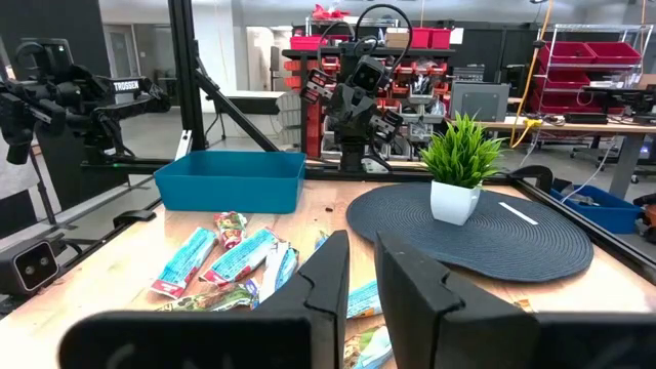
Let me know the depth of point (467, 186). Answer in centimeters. 52.0 centimeters
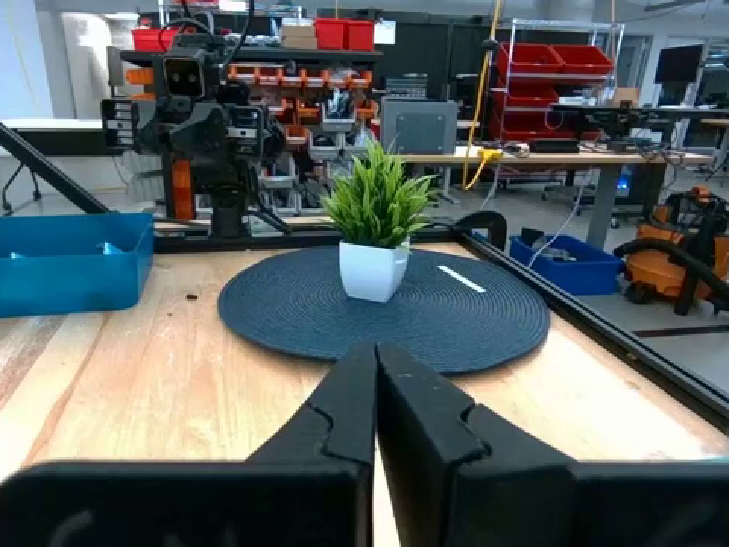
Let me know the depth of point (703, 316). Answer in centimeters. 266.3 centimeters
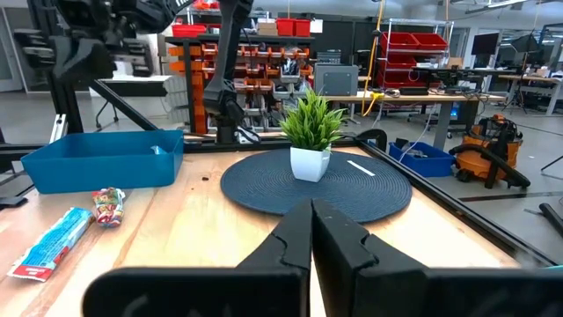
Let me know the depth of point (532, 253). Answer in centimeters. 34.6 centimeters
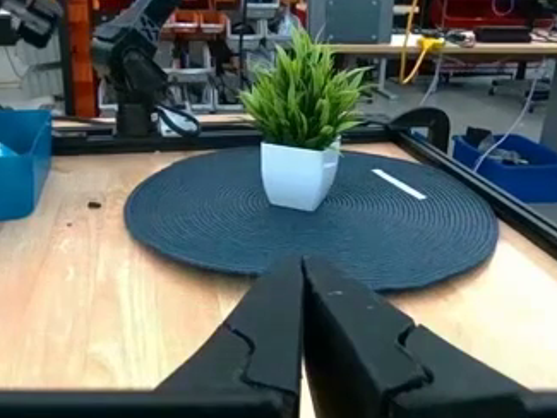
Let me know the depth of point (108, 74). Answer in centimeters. 70.2 centimeters
